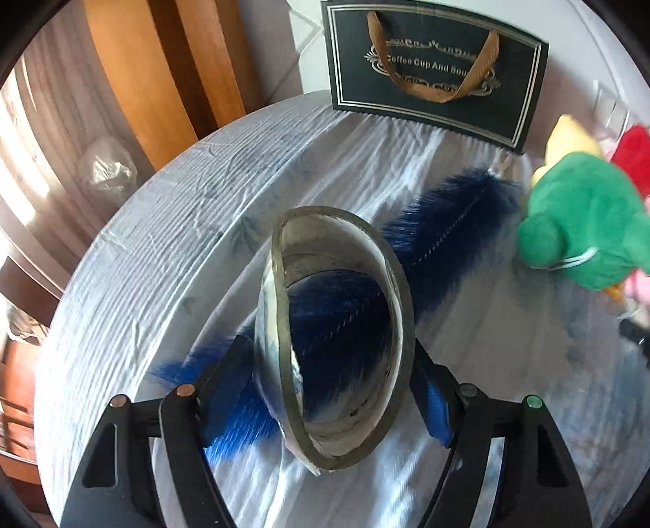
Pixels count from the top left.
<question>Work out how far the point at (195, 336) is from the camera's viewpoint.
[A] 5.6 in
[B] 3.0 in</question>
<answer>A</answer>
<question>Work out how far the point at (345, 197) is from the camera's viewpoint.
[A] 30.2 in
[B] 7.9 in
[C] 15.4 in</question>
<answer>B</answer>
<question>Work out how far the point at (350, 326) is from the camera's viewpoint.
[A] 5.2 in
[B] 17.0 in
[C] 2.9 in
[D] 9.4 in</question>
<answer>A</answer>
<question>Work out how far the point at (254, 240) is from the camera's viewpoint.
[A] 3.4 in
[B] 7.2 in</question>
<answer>B</answer>
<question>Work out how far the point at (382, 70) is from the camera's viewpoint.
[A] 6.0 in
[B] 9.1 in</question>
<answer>B</answer>
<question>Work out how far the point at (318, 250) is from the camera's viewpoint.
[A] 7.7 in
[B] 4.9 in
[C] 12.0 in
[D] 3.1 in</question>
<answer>B</answer>
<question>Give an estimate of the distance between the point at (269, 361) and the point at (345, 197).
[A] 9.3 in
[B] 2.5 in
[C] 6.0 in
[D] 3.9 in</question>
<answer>C</answer>
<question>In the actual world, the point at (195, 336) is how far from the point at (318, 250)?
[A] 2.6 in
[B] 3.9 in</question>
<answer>B</answer>
